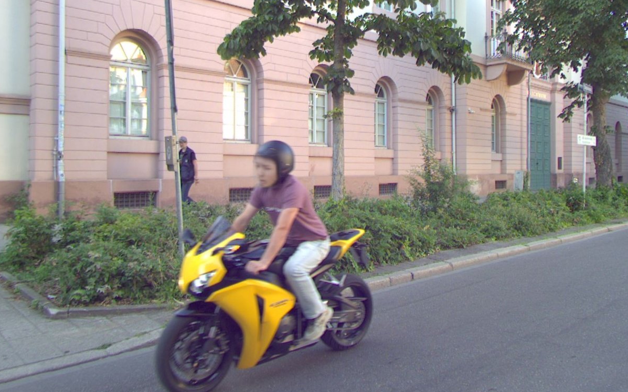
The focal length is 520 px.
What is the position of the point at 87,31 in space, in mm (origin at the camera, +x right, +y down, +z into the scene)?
(-4853, -3390, 10729)

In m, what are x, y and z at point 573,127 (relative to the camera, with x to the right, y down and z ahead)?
(13.85, -3.58, 28.36)

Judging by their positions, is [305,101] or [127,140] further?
[305,101]

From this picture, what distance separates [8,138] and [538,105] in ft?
79.5

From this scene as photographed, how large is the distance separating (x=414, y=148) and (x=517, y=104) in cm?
743

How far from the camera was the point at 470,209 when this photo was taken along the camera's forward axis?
39.8ft

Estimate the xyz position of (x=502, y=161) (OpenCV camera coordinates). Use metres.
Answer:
(8.26, -1.49, 23.17)

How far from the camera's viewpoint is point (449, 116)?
20.7 metres

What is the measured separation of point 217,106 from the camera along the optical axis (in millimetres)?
13145

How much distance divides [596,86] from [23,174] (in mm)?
14379

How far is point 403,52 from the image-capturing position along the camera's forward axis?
357 inches

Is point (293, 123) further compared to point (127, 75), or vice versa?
point (293, 123)

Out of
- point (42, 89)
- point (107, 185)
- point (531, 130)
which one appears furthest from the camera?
point (531, 130)

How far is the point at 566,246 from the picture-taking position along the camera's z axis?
33.5 ft

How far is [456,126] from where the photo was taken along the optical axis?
20830mm

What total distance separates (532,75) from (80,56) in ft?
65.2

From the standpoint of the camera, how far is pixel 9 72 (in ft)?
33.2

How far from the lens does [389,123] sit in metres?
18.6

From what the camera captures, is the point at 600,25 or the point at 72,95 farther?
the point at 600,25

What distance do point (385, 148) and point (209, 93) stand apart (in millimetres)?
7478

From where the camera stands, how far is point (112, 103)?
11.7 metres

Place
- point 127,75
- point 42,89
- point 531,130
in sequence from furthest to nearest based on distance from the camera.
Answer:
point 531,130 > point 127,75 > point 42,89

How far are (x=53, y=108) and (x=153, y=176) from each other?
274cm
